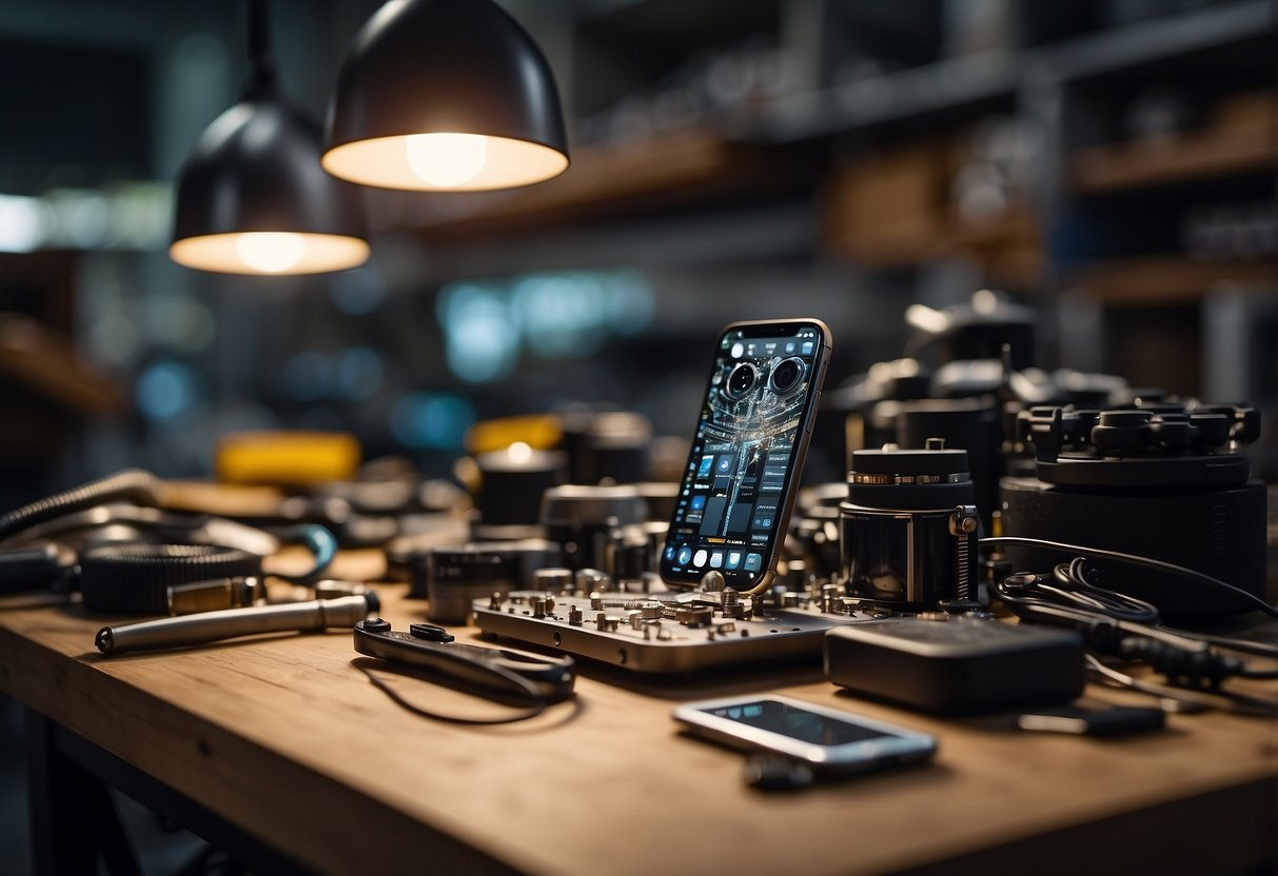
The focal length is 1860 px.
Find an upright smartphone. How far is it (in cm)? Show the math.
Position in the image: (748, 452)
Edge pixels: (694, 585), (789, 319)
Size in pixels = sqrt((789 - 694)^2 + (585 - 319)^2) = 282 px
Real size ≈ 14.8 cm
Distance from the camera = focal length * real size / size in pixels = 1860 * 14.8 / 282 = 97.6 cm
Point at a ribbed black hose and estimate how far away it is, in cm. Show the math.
Position in the image: (155, 574)
Edge pixels: (81, 583), (261, 558)
Size in pixels = sqrt((261 - 81)^2 + (583 - 558)^2) = 182 px
Real size ≈ 10.3 cm
Distance from the camera = focal length * real size / size in pixels = 1860 * 10.3 / 182 = 105.3 cm
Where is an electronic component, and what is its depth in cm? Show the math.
Position in the image: (671, 628)
Edge pixels: (475, 623), (867, 619)
Size in pixels = sqrt((867 - 475)^2 + (623 - 619)^2) = 392 px
Real size ≈ 18.5 cm
Distance from the camera = focal length * real size / size in pixels = 1860 * 18.5 / 392 = 87.8 cm
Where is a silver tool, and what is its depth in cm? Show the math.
Position in the image: (237, 623)
Edge pixels: (96, 641), (379, 605)
Size in pixels = sqrt((379 - 96)^2 + (641 - 605)^2) = 285 px
Real size ≈ 14.8 cm
Distance from the camera = focal length * real size / size in pixels = 1860 * 14.8 / 285 = 96.6 cm
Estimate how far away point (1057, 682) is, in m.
0.788
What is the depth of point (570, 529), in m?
1.101
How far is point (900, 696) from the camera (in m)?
0.790
